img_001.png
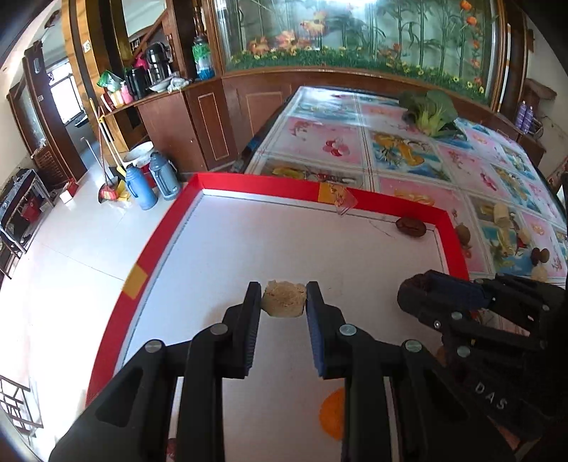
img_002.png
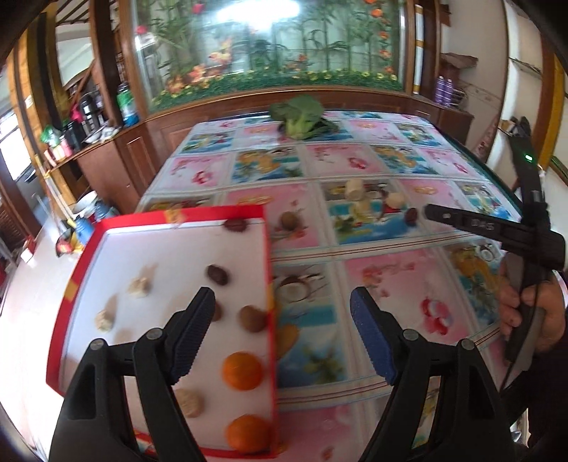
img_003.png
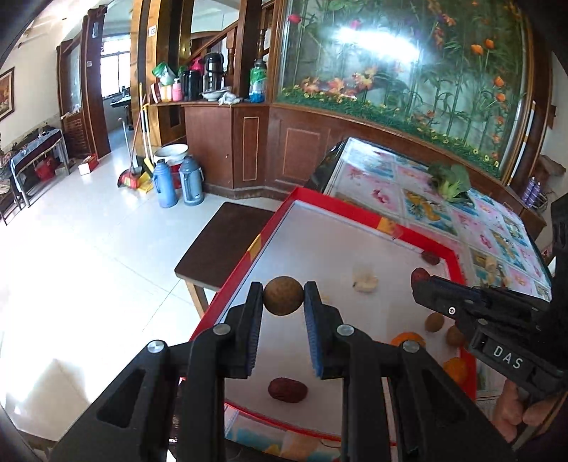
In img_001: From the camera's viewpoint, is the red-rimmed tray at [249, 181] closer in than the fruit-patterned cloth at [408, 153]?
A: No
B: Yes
B

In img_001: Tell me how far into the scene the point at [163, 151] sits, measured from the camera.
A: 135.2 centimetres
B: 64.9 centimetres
A

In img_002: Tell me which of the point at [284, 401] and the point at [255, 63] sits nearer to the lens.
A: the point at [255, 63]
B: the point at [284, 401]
B

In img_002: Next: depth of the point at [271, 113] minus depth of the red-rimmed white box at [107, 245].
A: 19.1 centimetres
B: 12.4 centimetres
A

